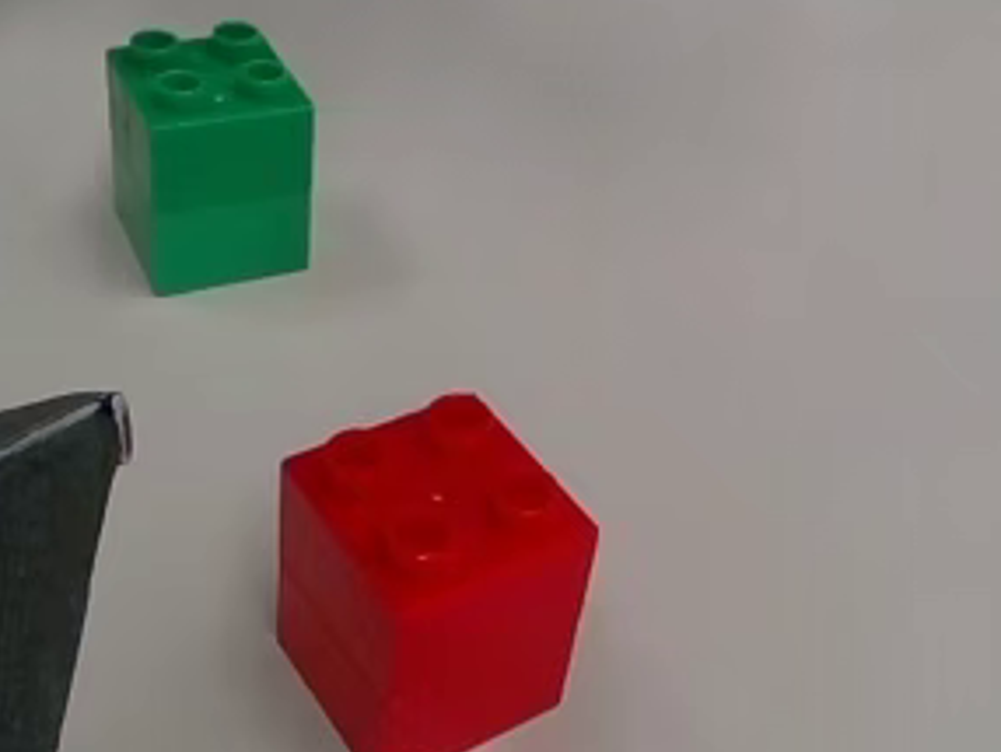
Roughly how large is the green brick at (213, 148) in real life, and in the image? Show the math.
Physical span ≈ 4.5 cm
Edges: (208, 37), (219, 281)
Span in the image = sqrt((219 - 208)^2 + (281 - 37)^2) = 244 px
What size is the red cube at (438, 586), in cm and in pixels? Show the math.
Physical span ≈ 4.6 cm
Edges: (361, 431), (509, 728)
Span in the image = sqrt((509 - 361)^2 + (728 - 431)^2) = 332 px
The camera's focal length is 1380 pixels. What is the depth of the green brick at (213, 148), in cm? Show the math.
Depth = focal length * physical span / span in the image = 1380 * 4.5 / 244 = 25.5 cm
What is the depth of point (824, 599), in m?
0.212
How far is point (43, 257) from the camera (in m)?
0.257
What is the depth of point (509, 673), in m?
0.180
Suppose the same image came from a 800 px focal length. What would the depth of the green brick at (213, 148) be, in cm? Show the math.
Depth = focal length * physical span / span in the image = 800 * 4.5 / 244 = 14.8 cm
